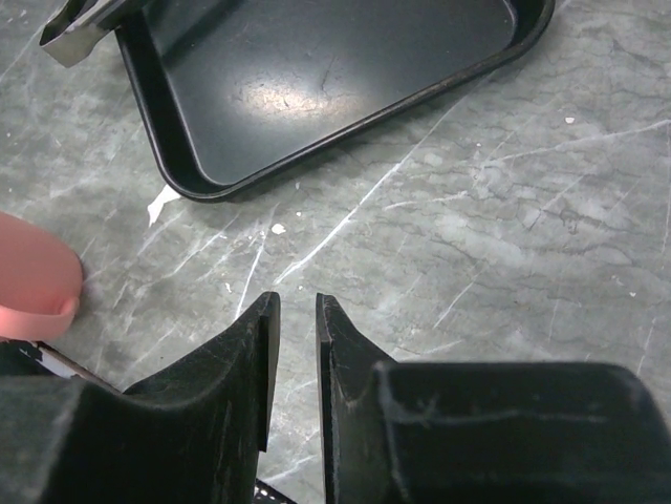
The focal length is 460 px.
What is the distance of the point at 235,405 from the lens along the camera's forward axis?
7.6 centimetres

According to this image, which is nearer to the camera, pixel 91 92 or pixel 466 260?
pixel 466 260

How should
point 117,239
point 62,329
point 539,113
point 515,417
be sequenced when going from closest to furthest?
point 515,417
point 62,329
point 539,113
point 117,239

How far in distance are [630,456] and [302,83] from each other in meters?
0.28

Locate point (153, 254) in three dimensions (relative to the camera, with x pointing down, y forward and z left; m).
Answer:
(0.002, 0.289, 0.118)

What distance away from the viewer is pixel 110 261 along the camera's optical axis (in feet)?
0.97

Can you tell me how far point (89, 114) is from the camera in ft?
1.04

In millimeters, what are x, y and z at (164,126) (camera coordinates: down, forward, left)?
(-80, 283, 109)

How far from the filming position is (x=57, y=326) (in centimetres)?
22.6

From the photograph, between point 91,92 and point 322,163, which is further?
point 91,92

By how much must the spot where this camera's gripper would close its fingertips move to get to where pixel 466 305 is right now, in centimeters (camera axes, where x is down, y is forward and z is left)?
(1.0, 9.6, -8.2)

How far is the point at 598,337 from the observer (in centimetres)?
23.0

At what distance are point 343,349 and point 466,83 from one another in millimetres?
196

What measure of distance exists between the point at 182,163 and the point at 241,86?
0.06 m

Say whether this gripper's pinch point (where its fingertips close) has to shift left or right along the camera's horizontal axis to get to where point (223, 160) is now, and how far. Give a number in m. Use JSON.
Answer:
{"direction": "left", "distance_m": 0.059}

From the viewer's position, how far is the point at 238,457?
80 mm

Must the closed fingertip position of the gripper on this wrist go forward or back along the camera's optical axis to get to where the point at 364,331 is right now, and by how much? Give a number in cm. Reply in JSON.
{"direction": "forward", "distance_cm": 10.5}

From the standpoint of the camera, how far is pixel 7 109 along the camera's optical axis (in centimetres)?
33.5

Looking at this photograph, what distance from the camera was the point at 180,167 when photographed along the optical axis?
27.9 cm

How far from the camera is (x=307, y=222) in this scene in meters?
0.27

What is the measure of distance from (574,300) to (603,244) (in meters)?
0.03

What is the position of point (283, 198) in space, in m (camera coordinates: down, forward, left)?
(-0.032, 0.276, 0.032)

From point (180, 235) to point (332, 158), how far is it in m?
0.11

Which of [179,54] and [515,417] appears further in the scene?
[179,54]

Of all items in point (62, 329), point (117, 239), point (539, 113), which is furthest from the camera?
point (117, 239)

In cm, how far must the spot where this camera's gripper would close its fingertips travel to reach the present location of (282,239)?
12.7
